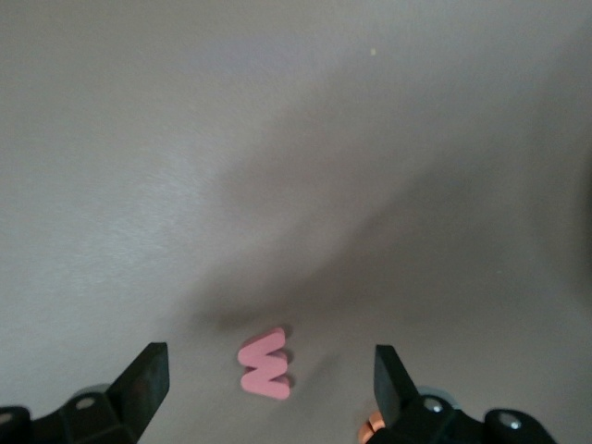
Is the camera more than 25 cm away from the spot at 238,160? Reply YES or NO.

NO

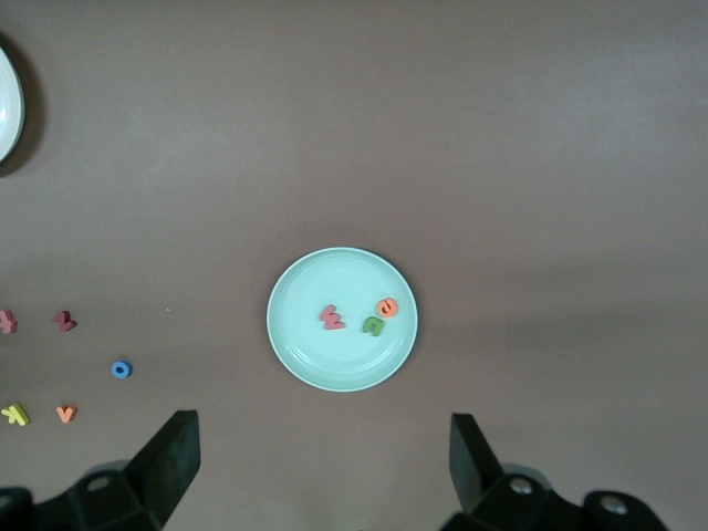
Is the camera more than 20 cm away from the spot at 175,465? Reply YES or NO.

NO

